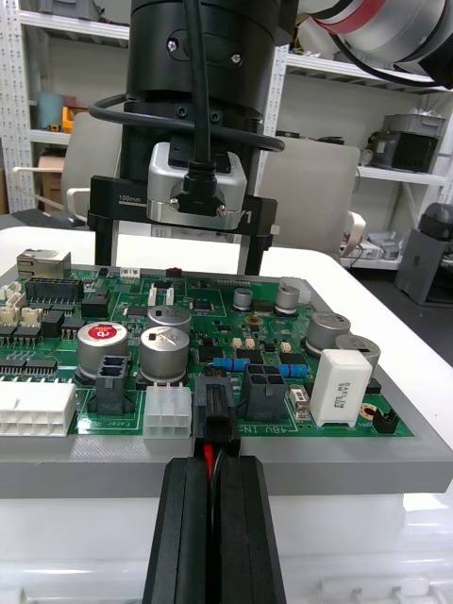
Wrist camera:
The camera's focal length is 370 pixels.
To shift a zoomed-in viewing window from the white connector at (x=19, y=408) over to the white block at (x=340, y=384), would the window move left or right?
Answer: right
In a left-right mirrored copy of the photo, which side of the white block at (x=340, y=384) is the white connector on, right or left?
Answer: right
